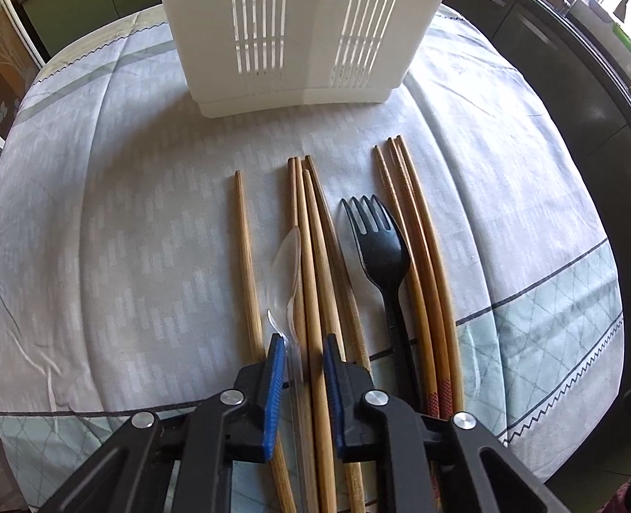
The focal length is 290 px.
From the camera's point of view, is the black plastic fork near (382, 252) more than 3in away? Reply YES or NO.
YES.

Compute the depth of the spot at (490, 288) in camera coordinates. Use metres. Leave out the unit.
0.153

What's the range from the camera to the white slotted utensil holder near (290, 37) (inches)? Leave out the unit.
4.5

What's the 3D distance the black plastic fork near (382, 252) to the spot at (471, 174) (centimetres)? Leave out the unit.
10.1

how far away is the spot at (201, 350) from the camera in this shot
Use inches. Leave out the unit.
4.9

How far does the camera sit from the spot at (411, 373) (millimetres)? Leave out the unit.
131

